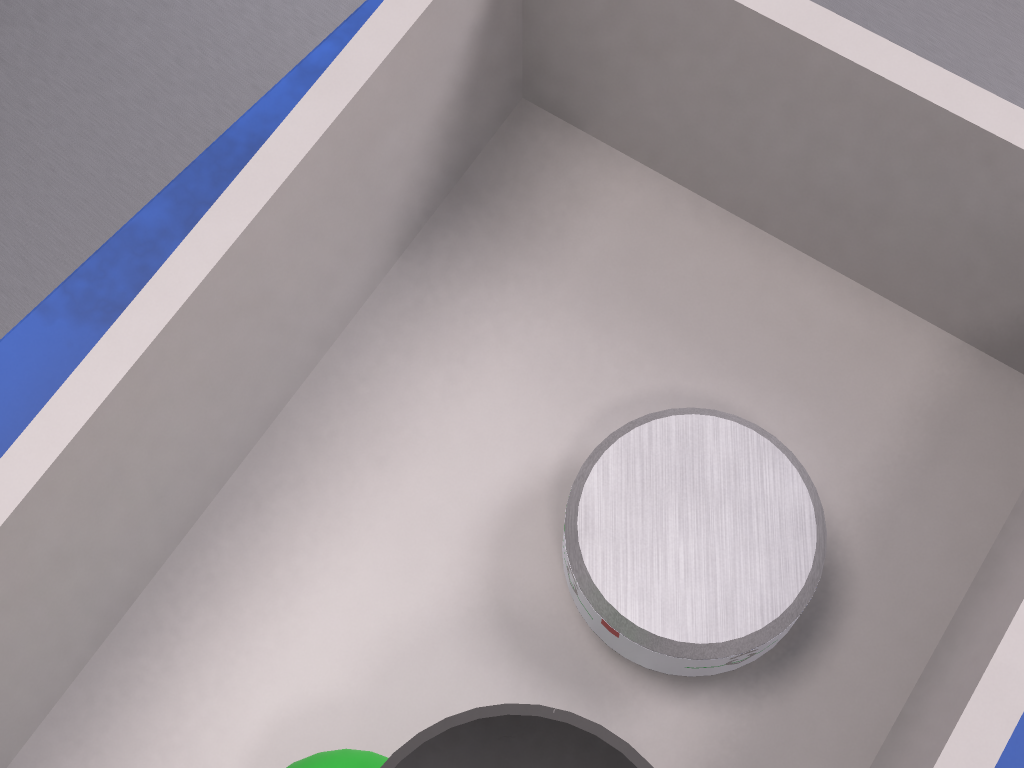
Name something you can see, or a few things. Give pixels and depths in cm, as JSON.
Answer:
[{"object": "can", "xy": [692, 541], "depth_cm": 47.4}]

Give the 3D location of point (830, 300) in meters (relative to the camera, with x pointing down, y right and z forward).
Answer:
(-0.031, 0.117, 0.545)

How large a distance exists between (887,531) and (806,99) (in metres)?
0.15

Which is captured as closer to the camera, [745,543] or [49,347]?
[745,543]

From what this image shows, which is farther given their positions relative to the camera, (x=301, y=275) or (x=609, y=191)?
(x=609, y=191)

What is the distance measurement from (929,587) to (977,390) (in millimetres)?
77

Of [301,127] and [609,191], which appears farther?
[609,191]

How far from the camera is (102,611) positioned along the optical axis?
48.3 centimetres

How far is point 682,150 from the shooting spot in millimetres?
544

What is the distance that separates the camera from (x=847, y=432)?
20.68 inches

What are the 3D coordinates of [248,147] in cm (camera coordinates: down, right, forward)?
(-9.2, -10.3, 57.6)

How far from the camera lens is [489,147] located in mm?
572

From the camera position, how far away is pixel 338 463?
0.52 meters

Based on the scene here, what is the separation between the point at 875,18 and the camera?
1.64 metres

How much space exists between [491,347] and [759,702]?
0.514ft

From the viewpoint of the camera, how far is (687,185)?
562 millimetres

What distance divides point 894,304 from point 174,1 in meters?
1.28

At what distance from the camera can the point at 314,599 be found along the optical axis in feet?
1.65
